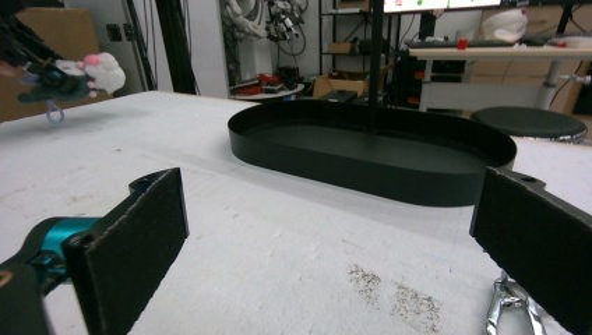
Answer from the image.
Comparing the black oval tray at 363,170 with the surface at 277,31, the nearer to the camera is the black oval tray at 363,170.
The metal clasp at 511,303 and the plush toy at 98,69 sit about 53.7 cm from each other.
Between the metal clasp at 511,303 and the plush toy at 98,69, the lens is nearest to the metal clasp.
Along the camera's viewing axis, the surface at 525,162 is 29.6 cm out.
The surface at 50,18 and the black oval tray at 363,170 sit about 200.0 cm from each other.
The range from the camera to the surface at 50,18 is 154.7 cm.
